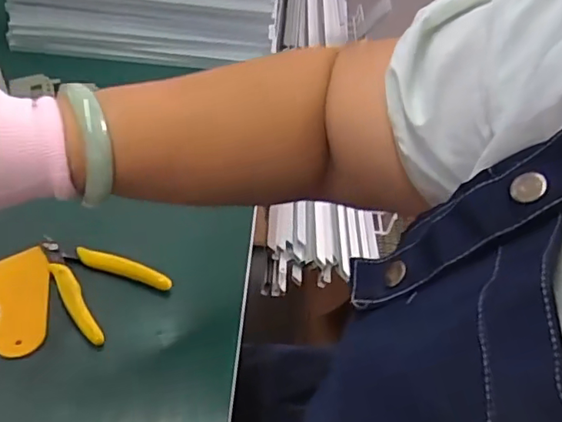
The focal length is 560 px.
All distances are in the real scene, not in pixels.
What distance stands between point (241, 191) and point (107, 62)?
43.0 centimetres

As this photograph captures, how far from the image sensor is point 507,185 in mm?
239

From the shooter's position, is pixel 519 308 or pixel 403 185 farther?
pixel 403 185

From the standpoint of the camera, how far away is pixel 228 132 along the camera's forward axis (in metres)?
0.35

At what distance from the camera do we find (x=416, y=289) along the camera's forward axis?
10.46 inches

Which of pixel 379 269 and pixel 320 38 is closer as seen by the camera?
pixel 379 269

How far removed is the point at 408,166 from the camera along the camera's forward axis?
12.47 inches

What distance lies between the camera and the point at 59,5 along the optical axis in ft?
2.21

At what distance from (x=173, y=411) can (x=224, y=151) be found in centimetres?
18.9

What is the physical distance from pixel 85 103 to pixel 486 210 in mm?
222

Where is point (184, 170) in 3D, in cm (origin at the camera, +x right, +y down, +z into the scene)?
(-6.2, -2.6, 35.7)

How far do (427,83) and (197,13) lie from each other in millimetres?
457

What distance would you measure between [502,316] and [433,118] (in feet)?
0.38

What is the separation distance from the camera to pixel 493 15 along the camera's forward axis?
0.888 feet

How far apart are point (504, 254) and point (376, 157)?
15.0cm

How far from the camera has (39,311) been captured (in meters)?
0.43

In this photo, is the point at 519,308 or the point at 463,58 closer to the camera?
the point at 519,308

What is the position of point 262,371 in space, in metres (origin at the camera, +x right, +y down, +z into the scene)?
(-0.017, 0.151, 0.525)

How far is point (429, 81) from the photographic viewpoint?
28.9 cm

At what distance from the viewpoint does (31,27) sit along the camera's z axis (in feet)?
2.24

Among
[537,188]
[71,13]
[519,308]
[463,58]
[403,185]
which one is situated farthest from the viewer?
[71,13]

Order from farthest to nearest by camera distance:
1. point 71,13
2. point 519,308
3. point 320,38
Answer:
point 320,38
point 71,13
point 519,308

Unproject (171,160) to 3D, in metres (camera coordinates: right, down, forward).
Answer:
(-0.069, -0.032, 0.351)
